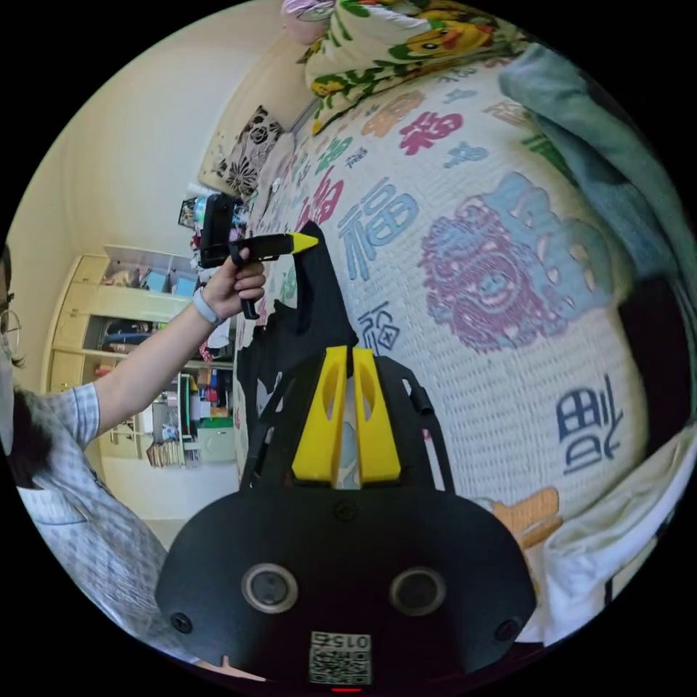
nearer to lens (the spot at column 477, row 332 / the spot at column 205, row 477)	spot at column 477, row 332
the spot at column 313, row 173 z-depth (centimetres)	45.7
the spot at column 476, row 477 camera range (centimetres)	13.6
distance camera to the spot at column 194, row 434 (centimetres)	181.8
